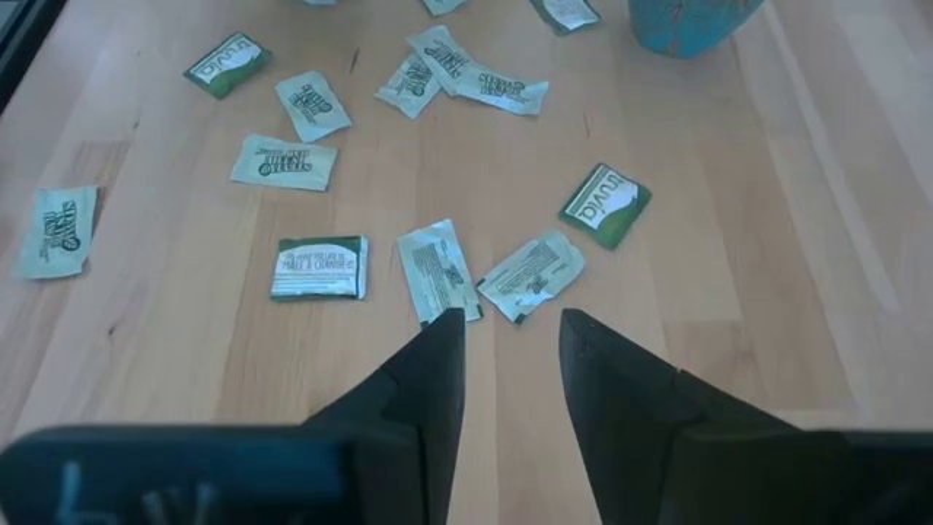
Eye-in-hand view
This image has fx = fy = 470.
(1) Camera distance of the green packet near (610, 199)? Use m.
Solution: I'd say 0.296 metres.
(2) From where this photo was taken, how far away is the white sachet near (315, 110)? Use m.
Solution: Its depth is about 0.322 metres.
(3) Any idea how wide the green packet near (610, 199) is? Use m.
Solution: I'd say 0.040 metres.
